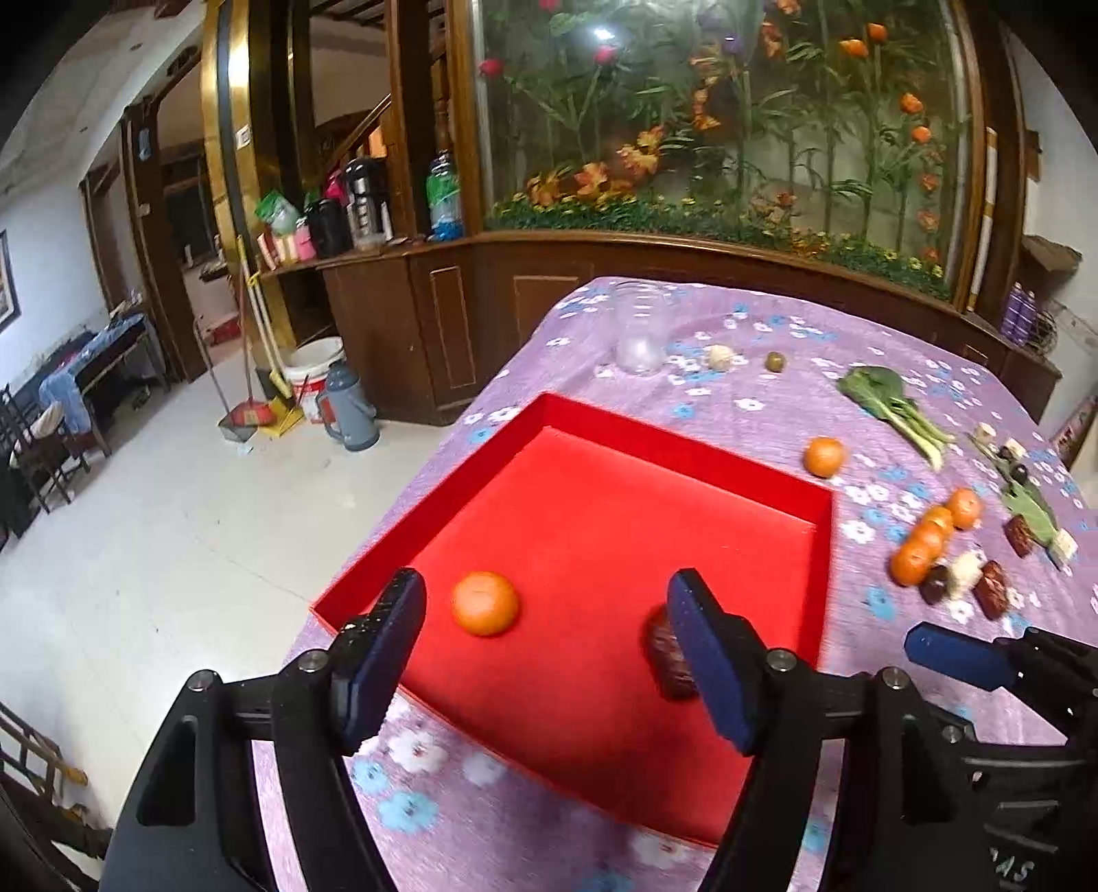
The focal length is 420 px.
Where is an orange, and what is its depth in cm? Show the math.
Position in the image: (486, 602)
Opposite edges: (451, 604), (519, 604)
Size in the image = 519 − 451 = 68 px
Real size ≈ 3.4 cm
Distance = focal length × real size ÷ size in the image = 420 × 3.4 ÷ 68 = 21.0 cm
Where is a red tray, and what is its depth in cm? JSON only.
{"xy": [585, 503], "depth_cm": 28.9}
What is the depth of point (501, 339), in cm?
153.0
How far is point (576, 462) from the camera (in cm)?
31.6
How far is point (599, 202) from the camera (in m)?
1.160
